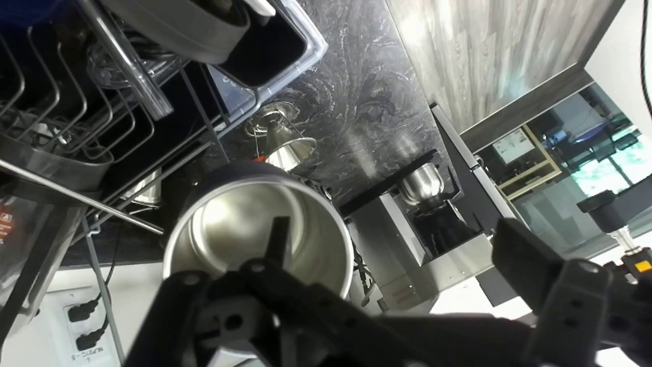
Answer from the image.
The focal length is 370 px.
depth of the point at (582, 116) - 477 centimetres.
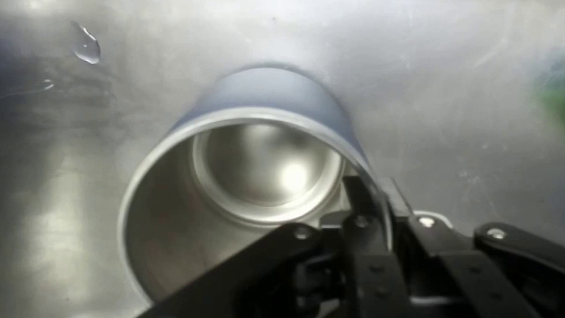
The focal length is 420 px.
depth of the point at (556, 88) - 21 centimetres.
